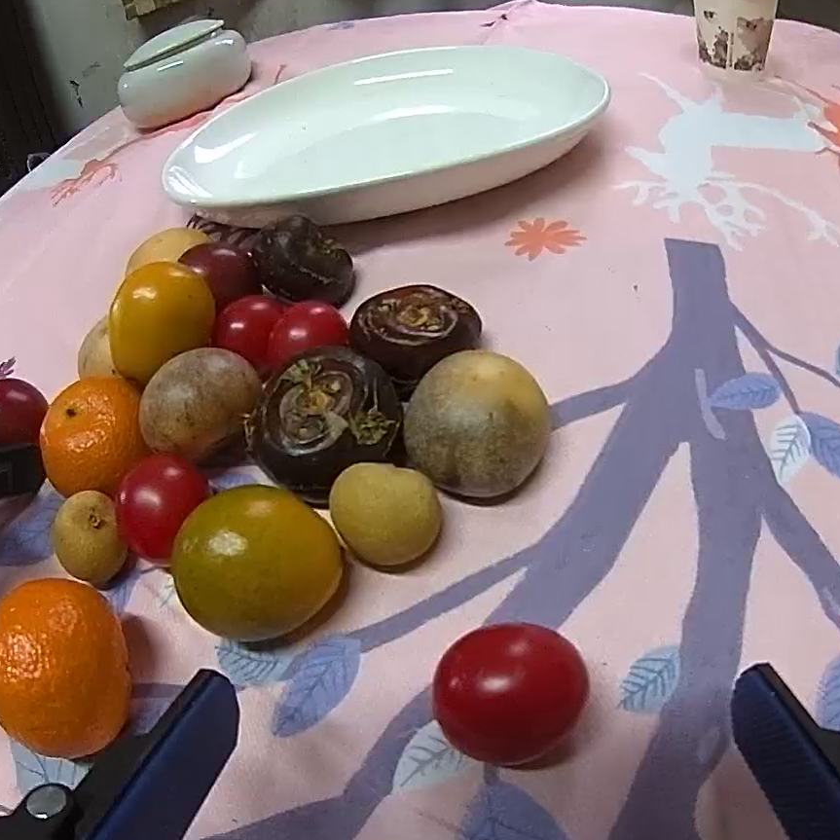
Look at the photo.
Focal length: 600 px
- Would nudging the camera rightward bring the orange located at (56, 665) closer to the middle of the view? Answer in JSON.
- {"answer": "no"}
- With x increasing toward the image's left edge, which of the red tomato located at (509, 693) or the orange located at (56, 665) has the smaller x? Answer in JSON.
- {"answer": "the red tomato"}
